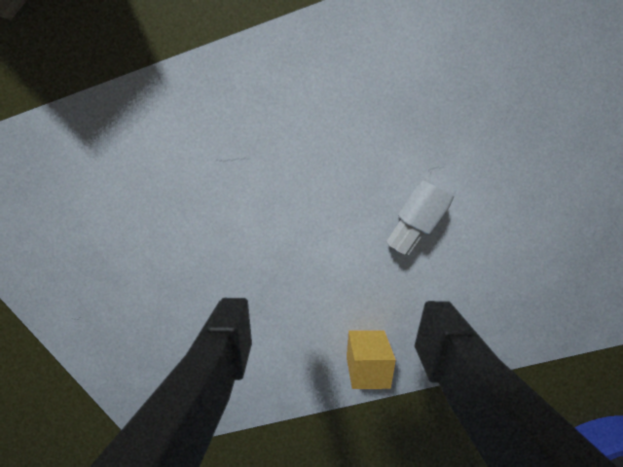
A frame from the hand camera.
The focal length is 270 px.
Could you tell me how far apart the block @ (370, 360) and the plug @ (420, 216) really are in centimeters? about 8.6 cm
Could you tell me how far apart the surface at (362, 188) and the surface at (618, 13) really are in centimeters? about 12.6 cm
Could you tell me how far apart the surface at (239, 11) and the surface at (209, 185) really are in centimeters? about 7.5 cm
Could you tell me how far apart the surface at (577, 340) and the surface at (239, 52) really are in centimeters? about 26.9 cm
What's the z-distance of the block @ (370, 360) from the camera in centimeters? about 15.2 cm
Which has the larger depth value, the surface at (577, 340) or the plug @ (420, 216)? the surface at (577, 340)
